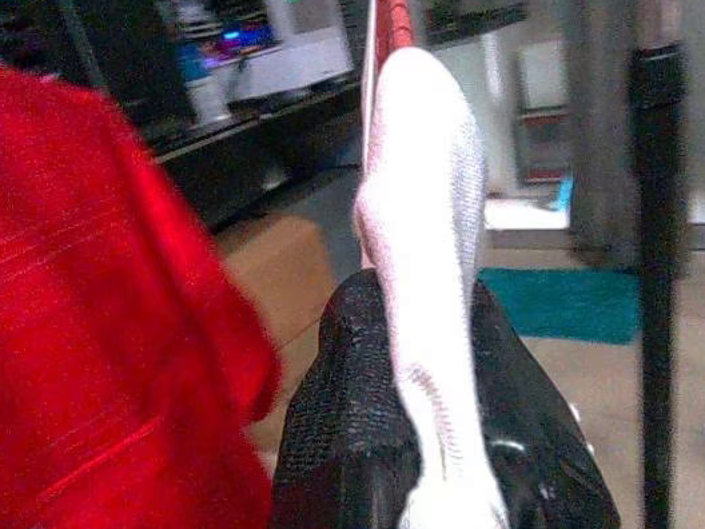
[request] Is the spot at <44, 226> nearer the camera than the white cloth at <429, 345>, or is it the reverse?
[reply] The white cloth at <429, 345>
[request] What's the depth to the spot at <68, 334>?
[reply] Approximately 11 in
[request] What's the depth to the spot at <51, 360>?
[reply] Approximately 10 in
